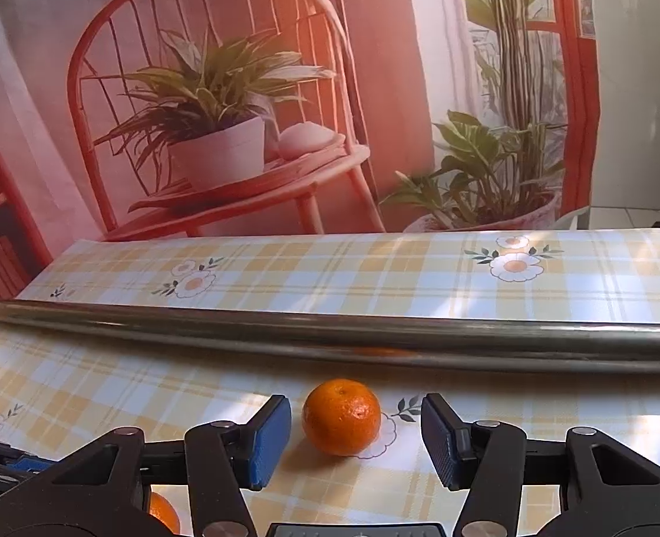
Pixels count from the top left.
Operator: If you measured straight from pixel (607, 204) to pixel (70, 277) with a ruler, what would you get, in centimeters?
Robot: Approximately 132.8 centimeters
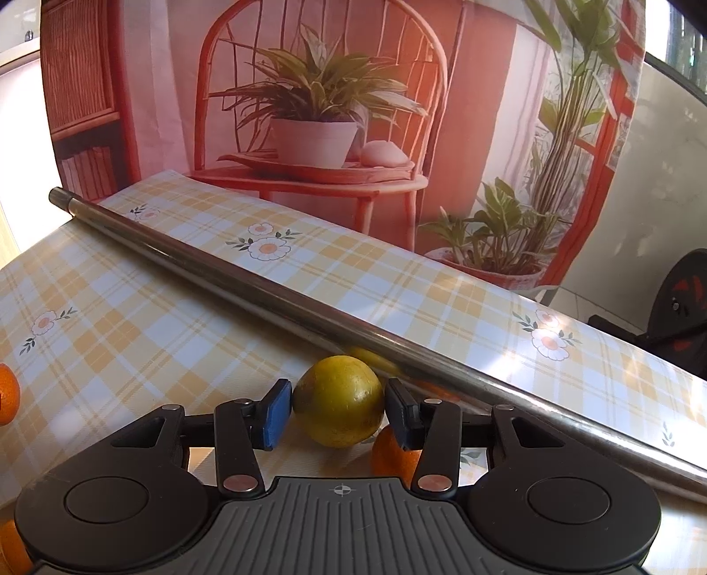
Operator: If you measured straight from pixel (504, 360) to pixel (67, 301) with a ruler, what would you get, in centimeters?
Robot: Approximately 37.8 centimeters
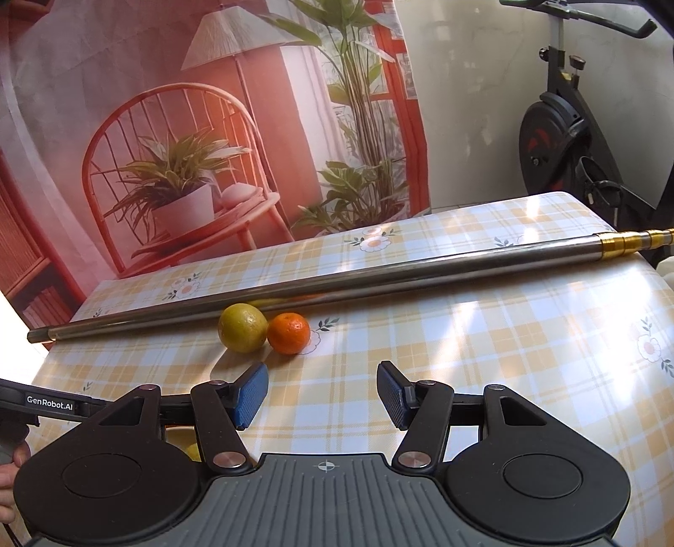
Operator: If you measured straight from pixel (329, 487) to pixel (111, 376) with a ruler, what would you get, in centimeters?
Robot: Approximately 38.4 centimeters
